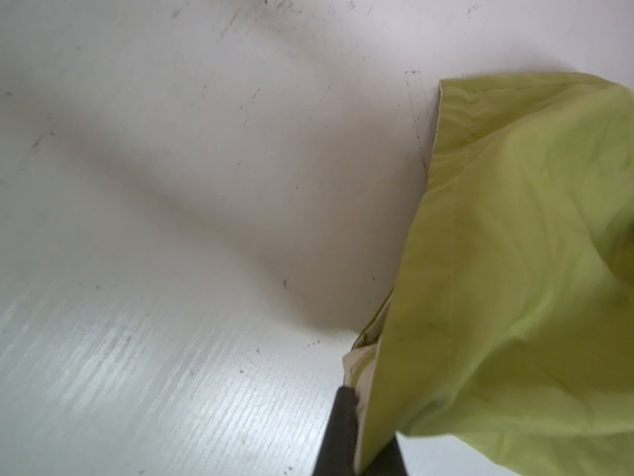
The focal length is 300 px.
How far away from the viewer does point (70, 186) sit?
About 142 mm from the camera.
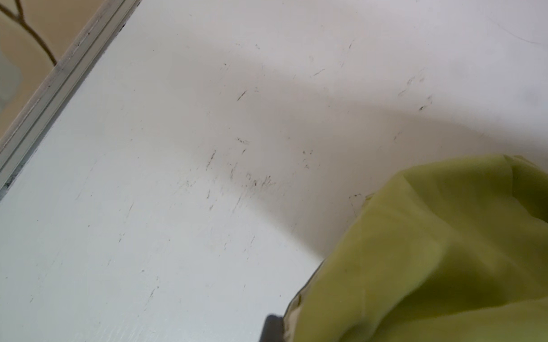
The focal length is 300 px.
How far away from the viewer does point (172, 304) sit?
About 255 mm from the camera.
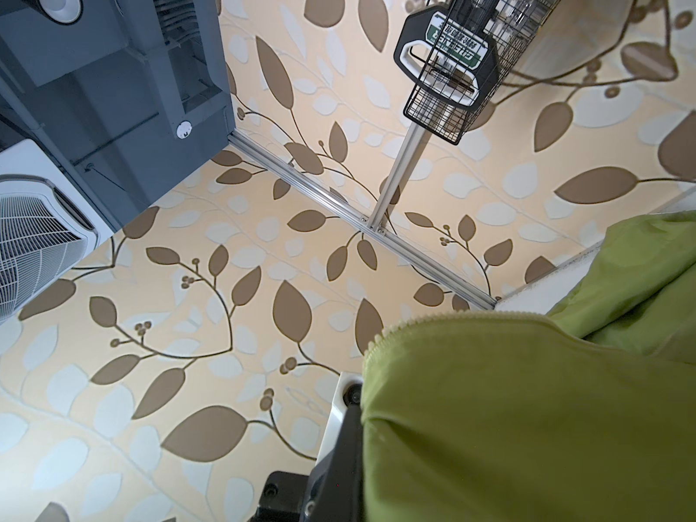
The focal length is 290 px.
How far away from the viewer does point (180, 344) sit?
About 676 mm from the camera.
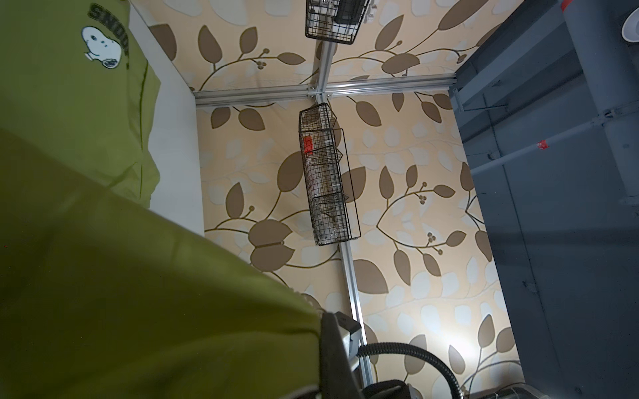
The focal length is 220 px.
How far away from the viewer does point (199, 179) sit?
About 651 mm from the camera.
